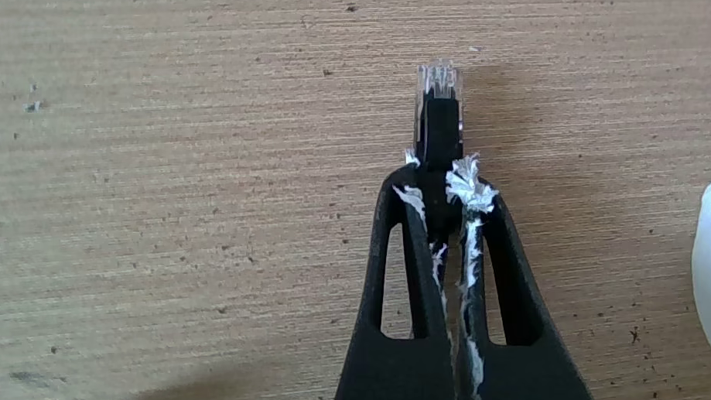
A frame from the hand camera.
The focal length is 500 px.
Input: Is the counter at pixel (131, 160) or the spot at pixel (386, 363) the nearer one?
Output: The spot at pixel (386, 363) is closer.
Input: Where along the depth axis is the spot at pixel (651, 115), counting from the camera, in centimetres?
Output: It's roughly 15.2 cm from the lens.
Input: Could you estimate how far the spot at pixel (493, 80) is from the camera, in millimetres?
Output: The spot at pixel (493, 80) sits about 158 mm away.
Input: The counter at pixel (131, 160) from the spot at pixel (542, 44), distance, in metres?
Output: Around 0.131 m.
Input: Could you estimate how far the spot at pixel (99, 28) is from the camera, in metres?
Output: Roughly 0.159 m.
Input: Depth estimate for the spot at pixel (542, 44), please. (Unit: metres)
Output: Looks like 0.161 m.
